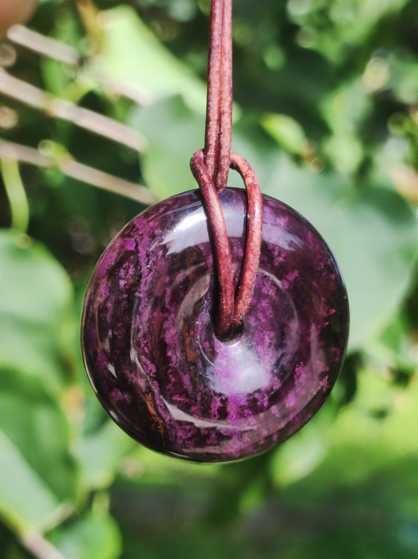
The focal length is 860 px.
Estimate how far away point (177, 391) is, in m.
0.127
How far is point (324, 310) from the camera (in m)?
0.130
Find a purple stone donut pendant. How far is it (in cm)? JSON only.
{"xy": [184, 347], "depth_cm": 12.7}
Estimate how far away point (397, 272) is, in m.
0.187
